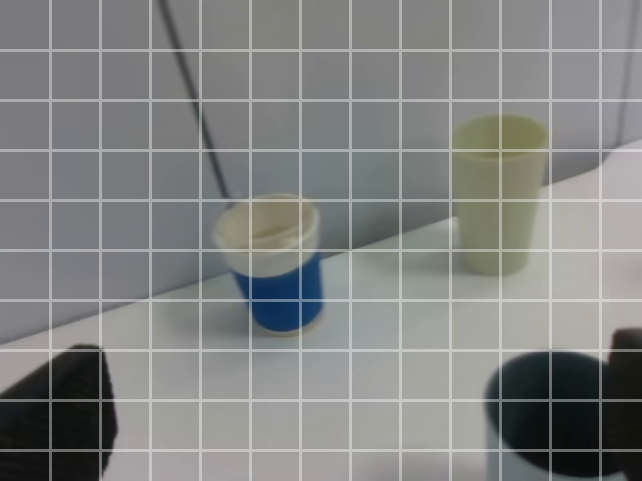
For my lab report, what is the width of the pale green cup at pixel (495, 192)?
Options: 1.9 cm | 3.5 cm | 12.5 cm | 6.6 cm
6.6 cm
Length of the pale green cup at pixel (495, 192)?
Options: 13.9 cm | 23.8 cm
13.9 cm
